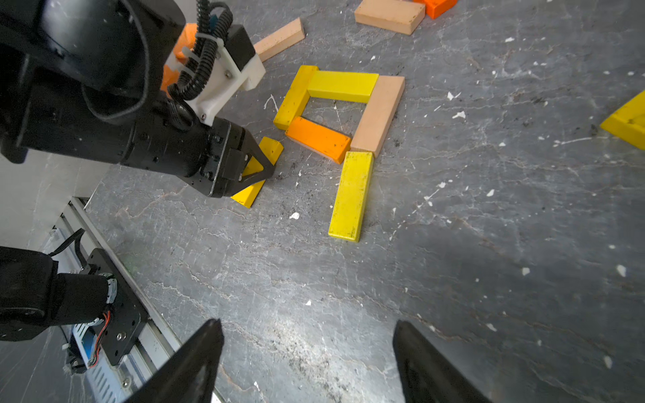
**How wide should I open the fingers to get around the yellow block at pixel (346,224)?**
3.0 centimetres

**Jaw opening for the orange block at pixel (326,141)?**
3.0 centimetres

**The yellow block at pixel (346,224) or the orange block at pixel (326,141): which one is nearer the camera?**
The yellow block

